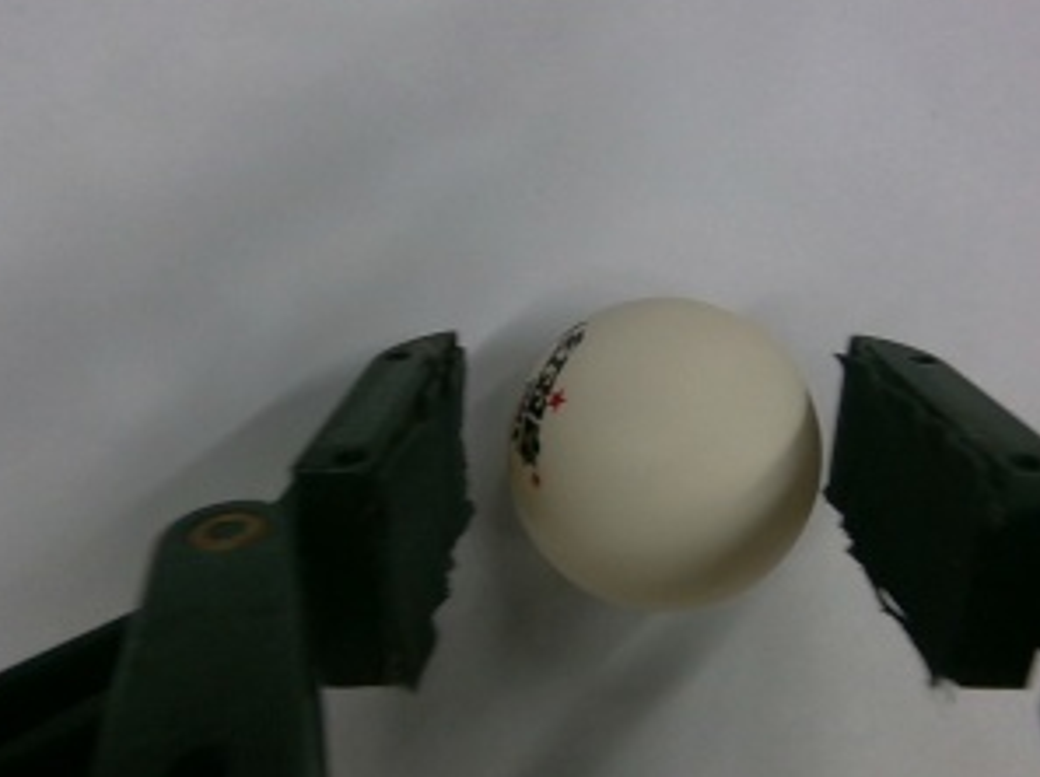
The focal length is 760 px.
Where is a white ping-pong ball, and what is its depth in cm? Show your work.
Position in the image: (663, 456)
Endpoints: (509, 453), (821, 453)
Span in the image = 821 - 509 = 312 px
Actual span ≈ 3.3 cm
Distance from the camera = focal length · actual span / span in the image = 760 · 3.3 / 312 = 8.0 cm
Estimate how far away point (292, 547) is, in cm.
6.5
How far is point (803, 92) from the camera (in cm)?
13.3
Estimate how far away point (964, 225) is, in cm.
13.2
